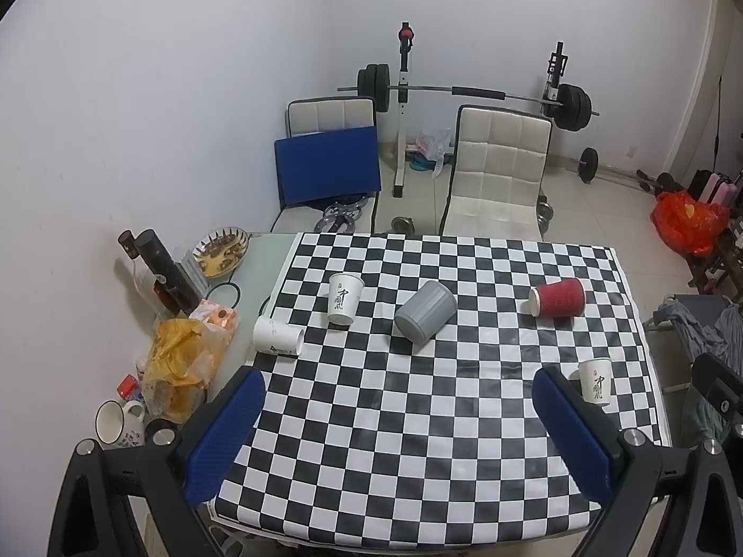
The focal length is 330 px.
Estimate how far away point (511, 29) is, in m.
1.623
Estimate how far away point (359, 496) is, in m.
0.437
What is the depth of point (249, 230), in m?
1.105
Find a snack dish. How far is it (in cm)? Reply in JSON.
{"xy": [221, 252], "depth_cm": 77.8}
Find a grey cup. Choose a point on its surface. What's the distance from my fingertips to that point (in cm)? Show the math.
Where the fingertips would meet: at (395, 357), depth ≈ 13.1 cm
Grey cup: at (425, 317), depth ≈ 58.1 cm
Forward = object depth − fingertip depth = 58.1 − 13.1 = 45.0 cm
Right of the fingertips ≈ 5.2 cm
Down from the fingertips ≈ 4.6 cm
Distance = √(forward² + right² + down²) = √(45.0² + 5.2² + 4.6²) = 45.5 cm
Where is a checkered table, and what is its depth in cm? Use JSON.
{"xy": [448, 443], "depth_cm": 49.8}
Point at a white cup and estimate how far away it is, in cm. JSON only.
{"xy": [278, 336], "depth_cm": 57.2}
